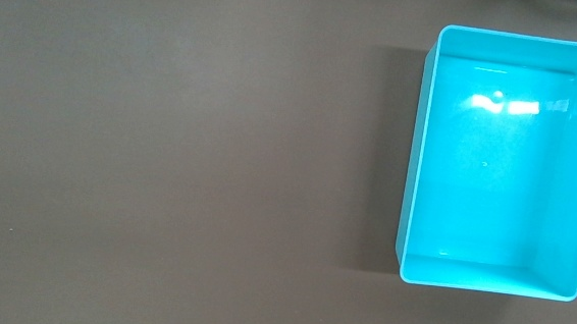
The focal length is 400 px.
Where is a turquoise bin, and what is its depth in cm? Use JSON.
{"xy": [520, 112], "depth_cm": 57.4}
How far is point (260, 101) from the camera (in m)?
0.573
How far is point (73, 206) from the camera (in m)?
0.601
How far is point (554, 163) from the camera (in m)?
0.586
